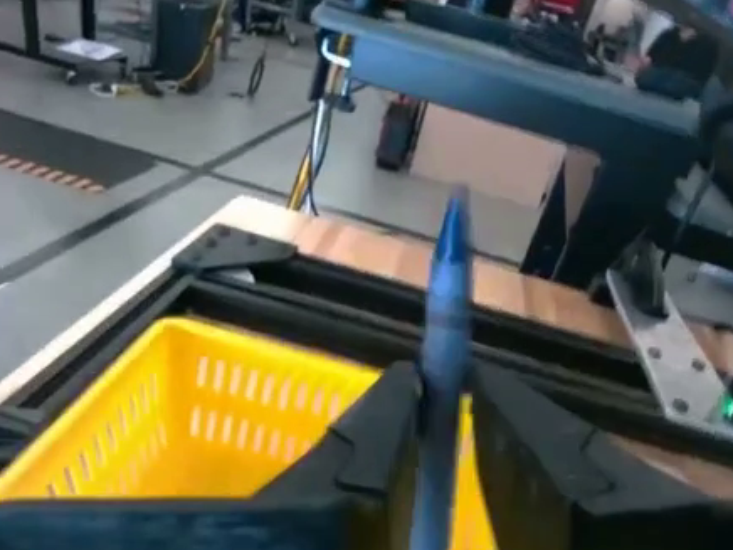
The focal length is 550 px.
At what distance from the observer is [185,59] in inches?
144.32

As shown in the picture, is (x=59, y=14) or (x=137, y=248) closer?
(x=137, y=248)

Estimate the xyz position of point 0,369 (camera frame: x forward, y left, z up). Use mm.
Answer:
(1388, 908, -235)

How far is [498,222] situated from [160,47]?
2463 mm

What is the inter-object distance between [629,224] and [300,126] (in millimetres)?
3201

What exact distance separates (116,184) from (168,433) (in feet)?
7.838

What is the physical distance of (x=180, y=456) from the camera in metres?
0.228

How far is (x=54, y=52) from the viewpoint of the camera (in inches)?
133.68

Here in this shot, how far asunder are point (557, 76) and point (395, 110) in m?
2.668

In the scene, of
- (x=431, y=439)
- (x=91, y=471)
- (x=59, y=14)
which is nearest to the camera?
(x=431, y=439)

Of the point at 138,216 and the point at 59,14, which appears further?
the point at 59,14

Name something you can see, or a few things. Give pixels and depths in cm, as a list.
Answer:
- blue crayon [442, 347]: 10.4 cm

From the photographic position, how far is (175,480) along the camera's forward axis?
0.721 feet

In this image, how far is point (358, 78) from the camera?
638mm

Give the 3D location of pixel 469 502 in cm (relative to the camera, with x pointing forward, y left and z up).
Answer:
(20.2, -3.9, -8.6)

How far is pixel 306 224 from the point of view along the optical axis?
0.438m

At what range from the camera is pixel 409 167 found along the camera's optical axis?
331.6 centimetres

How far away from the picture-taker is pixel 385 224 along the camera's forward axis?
2616 mm
